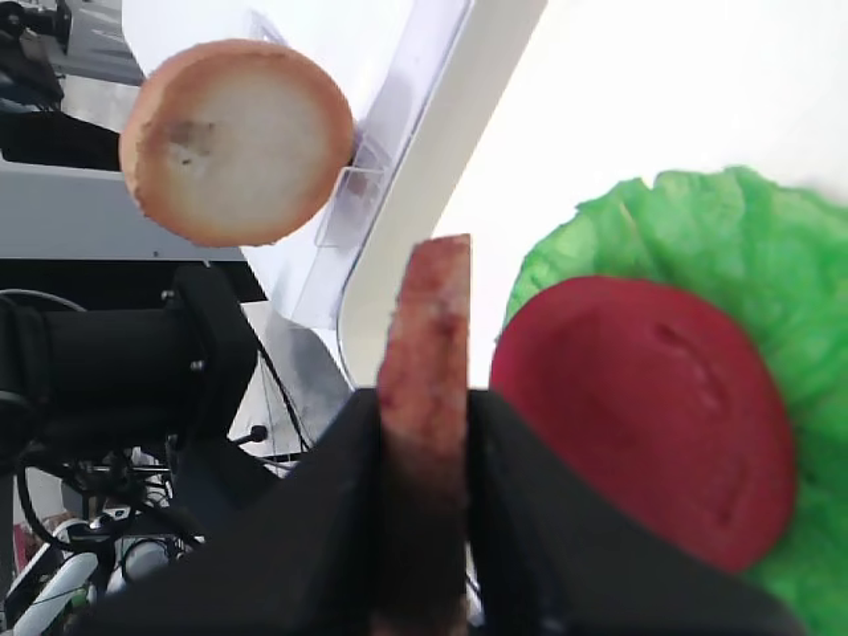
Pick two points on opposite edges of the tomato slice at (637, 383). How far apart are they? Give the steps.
Real size: about 7.8 cm
Opposite edges: (532, 299), (792, 507)
Size in the image = sqrt((792 - 532)^2 + (507 - 299)^2) = 333 px
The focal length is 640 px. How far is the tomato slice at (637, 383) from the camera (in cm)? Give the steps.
Distance = focal length * real size / size in the image = 640 * 7.8 / 333 = 15.0 cm
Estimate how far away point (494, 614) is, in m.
0.090
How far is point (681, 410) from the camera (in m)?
0.151
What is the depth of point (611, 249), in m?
0.173
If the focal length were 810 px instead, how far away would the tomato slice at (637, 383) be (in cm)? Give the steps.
Distance = focal length * real size / size in the image = 810 * 7.8 / 333 = 19.0 cm
